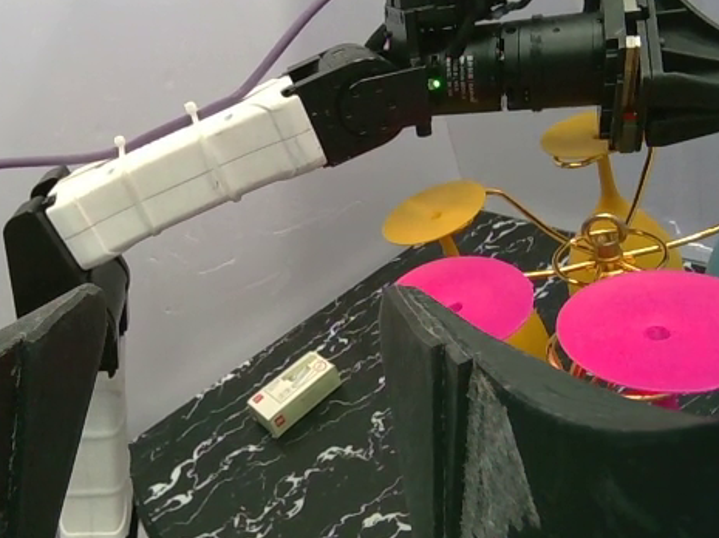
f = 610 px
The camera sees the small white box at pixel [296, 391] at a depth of 0.761 m.
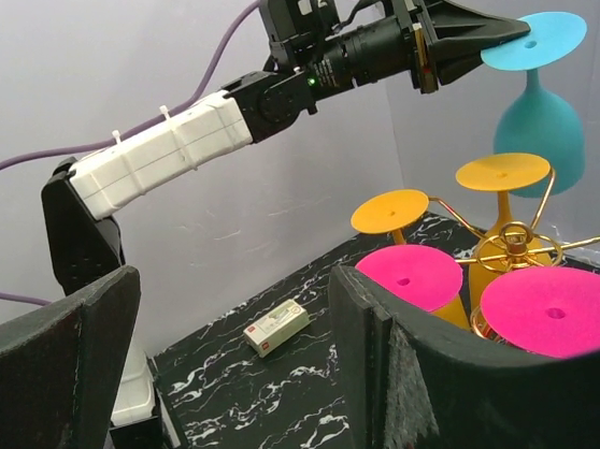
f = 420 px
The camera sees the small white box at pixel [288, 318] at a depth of 0.769 m.
